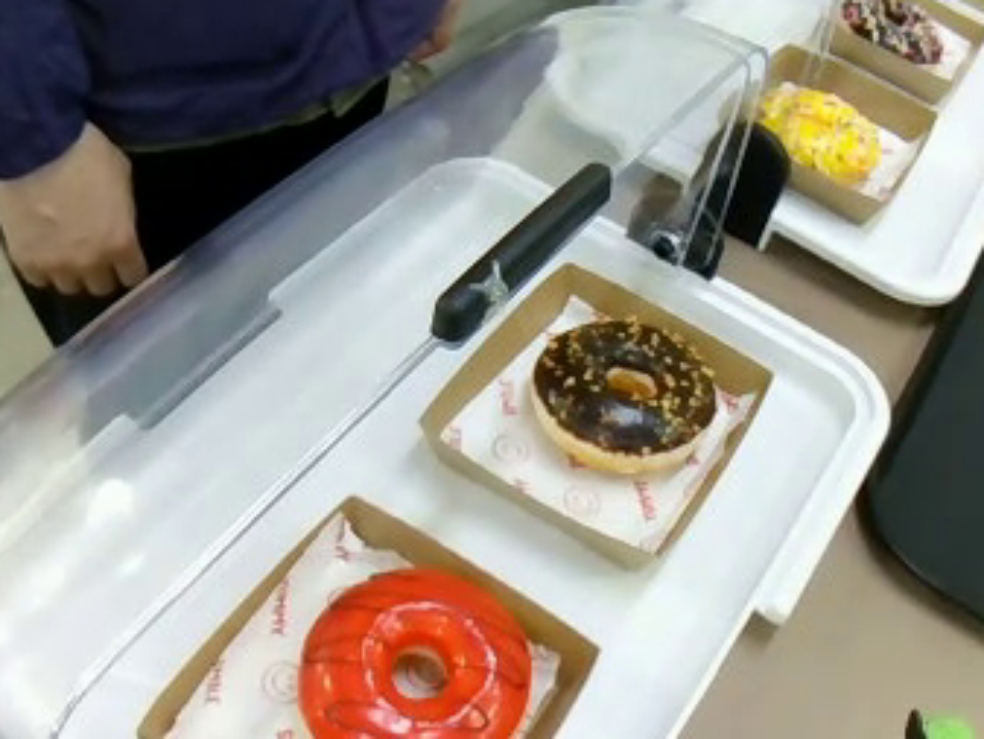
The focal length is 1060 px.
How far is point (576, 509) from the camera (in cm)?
50.8
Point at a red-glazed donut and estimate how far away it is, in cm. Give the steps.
Pixel: (410, 731)
Endpoints: (302, 677), (529, 677)
Size in the image = 529 − 302 = 227 px
Real size ≈ 9.1 cm
Depth = focal length × real size / size in the image = 1060 × 9.1 / 227 = 42.5 cm
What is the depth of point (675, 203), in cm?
57.8
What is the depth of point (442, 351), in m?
0.55
